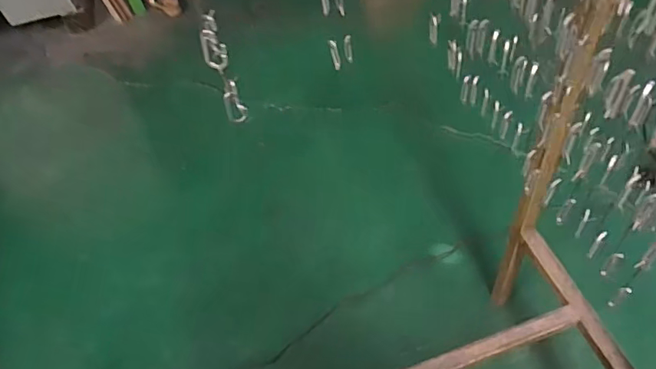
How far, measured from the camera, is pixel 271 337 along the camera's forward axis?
115.2 centimetres

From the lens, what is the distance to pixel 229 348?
45.11 inches

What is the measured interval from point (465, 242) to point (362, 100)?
0.72 m

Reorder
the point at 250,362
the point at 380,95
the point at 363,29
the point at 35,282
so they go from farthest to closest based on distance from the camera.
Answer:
1. the point at 363,29
2. the point at 380,95
3. the point at 35,282
4. the point at 250,362

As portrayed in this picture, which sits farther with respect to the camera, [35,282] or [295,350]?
[35,282]

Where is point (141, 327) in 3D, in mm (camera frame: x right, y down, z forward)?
(-442, 341, 1249)

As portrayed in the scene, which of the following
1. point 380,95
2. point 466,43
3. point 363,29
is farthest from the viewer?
point 363,29

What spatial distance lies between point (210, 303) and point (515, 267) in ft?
2.27

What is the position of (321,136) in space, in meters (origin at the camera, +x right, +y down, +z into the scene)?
(-0.018, -0.175, 1.881)

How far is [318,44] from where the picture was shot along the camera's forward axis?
1949 mm

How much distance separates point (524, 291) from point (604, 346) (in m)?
0.42

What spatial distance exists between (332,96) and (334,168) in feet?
0.85

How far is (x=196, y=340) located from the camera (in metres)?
1.19

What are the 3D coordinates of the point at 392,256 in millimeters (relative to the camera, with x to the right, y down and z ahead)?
(170, 187, 1334)

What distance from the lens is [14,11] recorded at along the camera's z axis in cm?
204.7

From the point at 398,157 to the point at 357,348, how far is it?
81.3 centimetres

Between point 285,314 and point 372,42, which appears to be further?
point 372,42

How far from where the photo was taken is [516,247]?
3.300 feet

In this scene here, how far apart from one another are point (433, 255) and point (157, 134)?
1070 millimetres

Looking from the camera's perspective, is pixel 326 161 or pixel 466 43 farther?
pixel 326 161

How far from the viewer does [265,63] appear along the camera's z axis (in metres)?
1.86

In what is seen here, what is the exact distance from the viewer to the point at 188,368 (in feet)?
3.81

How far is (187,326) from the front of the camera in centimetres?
121.9
